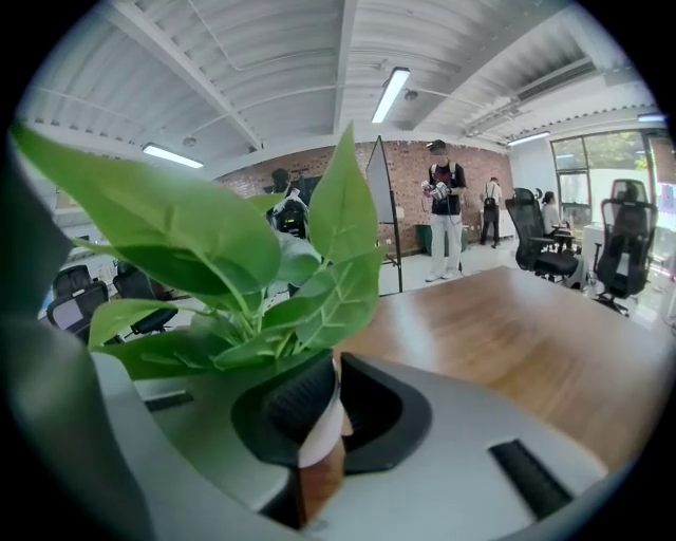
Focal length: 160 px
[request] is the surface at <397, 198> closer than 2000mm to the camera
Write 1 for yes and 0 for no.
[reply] 0
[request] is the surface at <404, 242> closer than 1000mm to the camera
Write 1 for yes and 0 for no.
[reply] 0
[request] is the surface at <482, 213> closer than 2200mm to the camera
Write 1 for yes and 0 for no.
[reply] 0
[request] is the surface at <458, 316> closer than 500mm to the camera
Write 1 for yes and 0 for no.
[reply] 1
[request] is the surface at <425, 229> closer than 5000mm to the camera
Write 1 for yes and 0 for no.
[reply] 1
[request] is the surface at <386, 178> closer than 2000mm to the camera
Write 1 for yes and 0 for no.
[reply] 1
